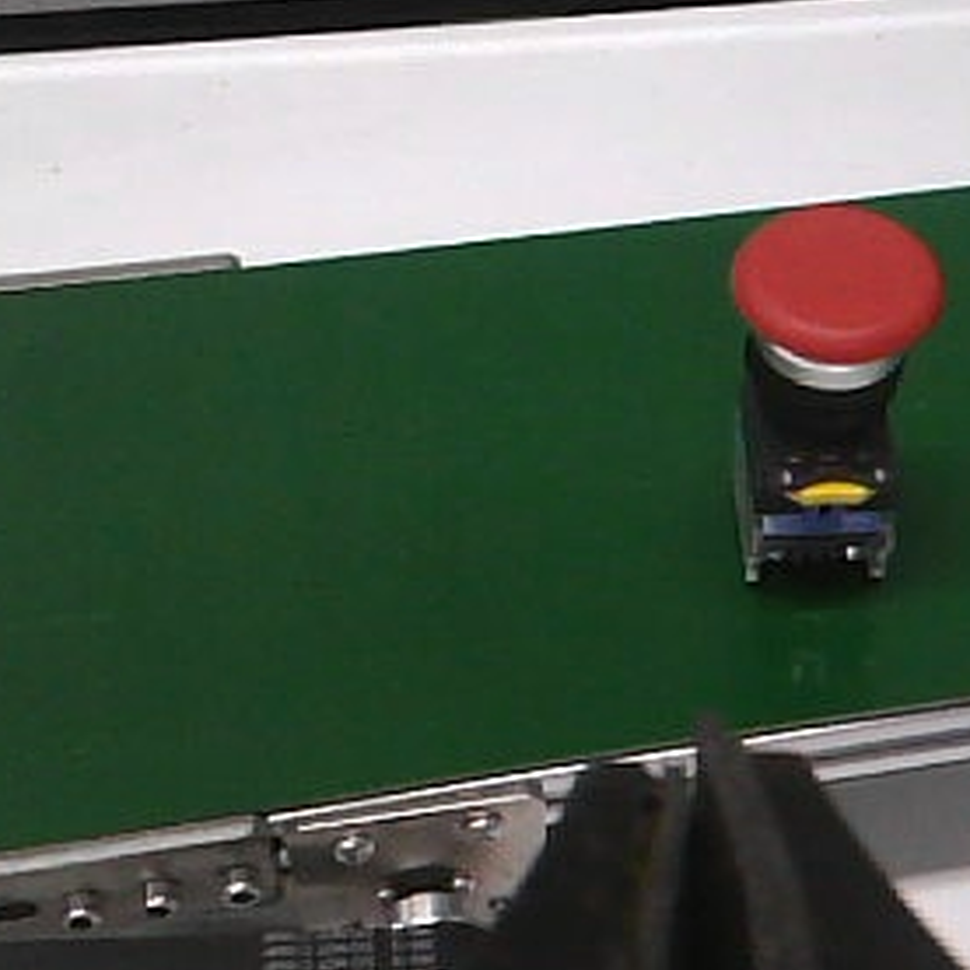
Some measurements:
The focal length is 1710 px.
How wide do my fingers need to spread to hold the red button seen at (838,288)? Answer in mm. 37 millimeters
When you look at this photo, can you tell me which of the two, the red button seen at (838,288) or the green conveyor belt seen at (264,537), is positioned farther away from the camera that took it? The green conveyor belt
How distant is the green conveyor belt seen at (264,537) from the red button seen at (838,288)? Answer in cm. 14.0 centimeters
